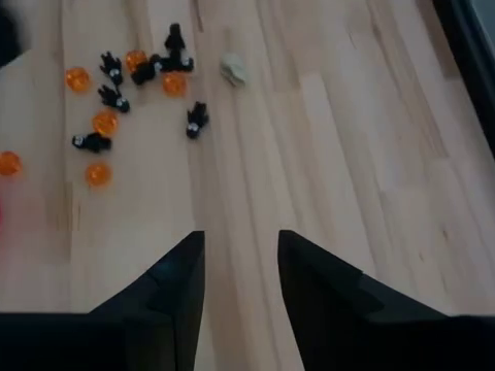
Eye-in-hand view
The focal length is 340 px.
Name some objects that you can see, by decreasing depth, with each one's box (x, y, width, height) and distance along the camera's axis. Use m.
small black figurine: [164, 24, 31, 48], 0.338 m
orange bead: [126, 50, 22, 23], 0.337 m
orange bead: [66, 67, 25, 26], 0.335 m
small black figurine: [100, 52, 24, 35], 0.334 m
orange bead: [163, 72, 25, 25], 0.329 m
small black figurine: [132, 55, 34, 32], 0.327 m
small black figurine: [98, 85, 32, 28], 0.324 m
orange bead: [92, 109, 27, 29], 0.319 m
small black figurine: [187, 102, 22, 37], 0.315 m
small black figurine: [72, 133, 40, 21], 0.312 m
orange bead: [86, 162, 26, 26], 0.309 m

